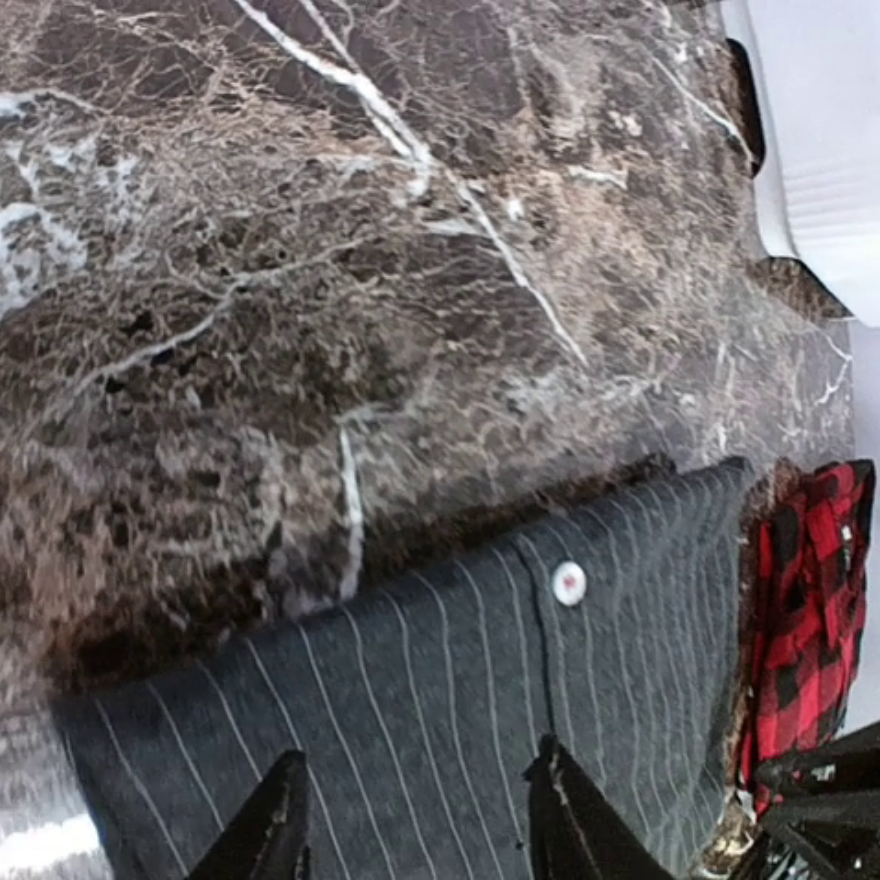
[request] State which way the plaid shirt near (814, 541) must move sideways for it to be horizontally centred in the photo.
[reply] Left
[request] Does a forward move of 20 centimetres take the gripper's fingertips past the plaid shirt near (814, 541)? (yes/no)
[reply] No
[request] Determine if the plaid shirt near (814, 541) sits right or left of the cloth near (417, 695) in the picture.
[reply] Right
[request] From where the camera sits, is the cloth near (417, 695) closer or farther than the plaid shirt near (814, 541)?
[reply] Closer
